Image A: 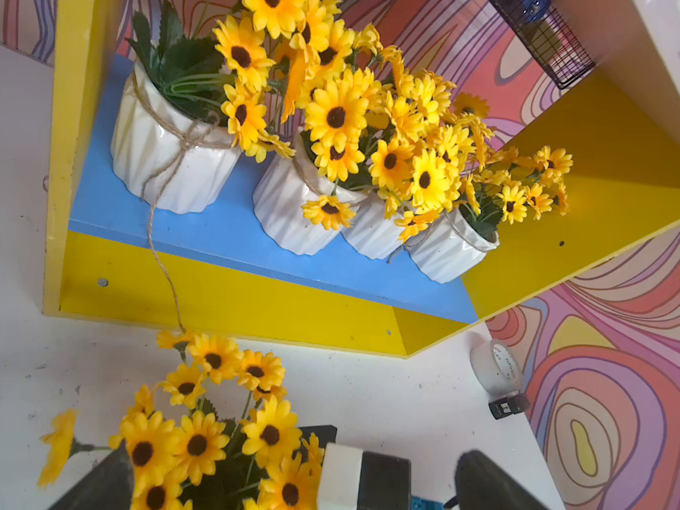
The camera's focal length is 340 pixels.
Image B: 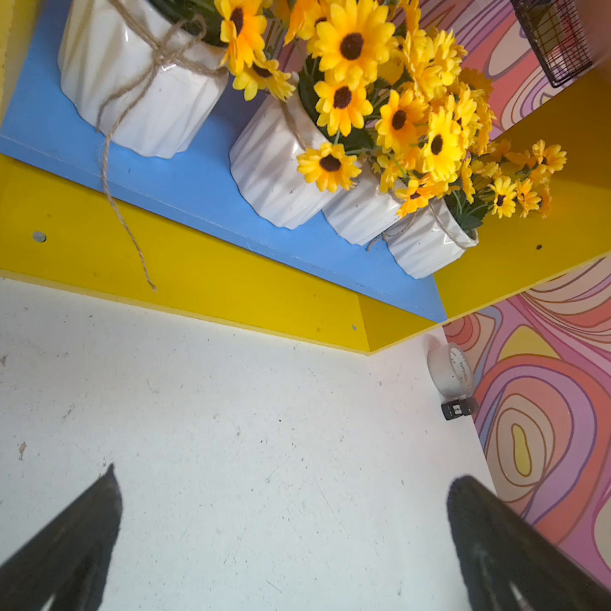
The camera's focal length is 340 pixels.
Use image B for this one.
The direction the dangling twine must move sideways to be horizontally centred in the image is right.
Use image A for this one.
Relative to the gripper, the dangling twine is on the left.
